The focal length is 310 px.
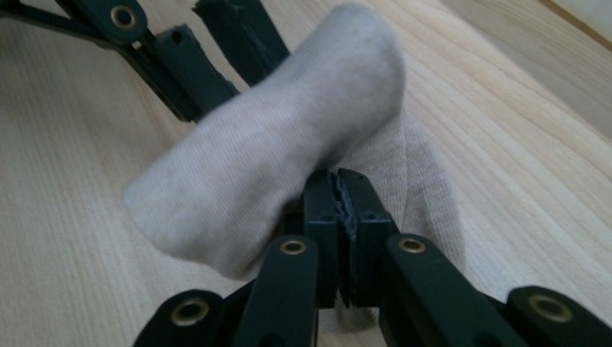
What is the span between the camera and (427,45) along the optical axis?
153 millimetres

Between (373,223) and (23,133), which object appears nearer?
(373,223)

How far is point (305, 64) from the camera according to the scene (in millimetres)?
81

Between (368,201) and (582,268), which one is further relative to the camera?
(582,268)

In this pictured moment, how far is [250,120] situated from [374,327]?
7.1cm

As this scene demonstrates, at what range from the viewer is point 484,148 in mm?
131

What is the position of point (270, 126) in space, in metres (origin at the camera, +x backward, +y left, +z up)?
(-0.077, 0.009, 0.011)

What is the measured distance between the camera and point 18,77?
152 mm

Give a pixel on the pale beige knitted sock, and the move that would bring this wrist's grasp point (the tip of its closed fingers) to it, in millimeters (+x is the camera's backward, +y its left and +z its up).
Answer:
[289,158], offset (31, 13, 10)

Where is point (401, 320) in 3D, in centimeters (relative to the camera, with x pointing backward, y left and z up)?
(-5.9, -1.8, -2.8)

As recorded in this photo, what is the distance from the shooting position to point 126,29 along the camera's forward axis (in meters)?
0.076

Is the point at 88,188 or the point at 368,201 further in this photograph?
the point at 88,188

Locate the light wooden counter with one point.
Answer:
(505, 145)

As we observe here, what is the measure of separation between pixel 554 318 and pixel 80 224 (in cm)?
14.7

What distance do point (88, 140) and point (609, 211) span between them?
21.4cm

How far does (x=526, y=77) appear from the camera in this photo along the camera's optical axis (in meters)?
0.144

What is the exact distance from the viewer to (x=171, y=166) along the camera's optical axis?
77 mm

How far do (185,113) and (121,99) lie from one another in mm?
69

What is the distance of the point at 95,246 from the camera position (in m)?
0.119
